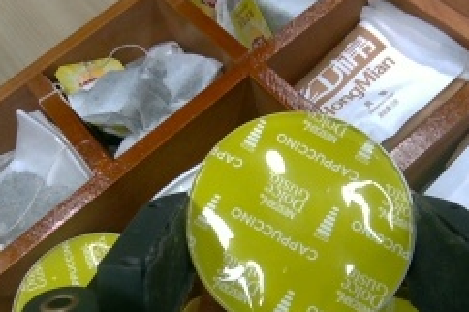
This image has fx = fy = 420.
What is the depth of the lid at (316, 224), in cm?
8.3
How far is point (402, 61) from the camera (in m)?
0.162
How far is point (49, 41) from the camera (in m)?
0.242
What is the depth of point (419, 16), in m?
0.153
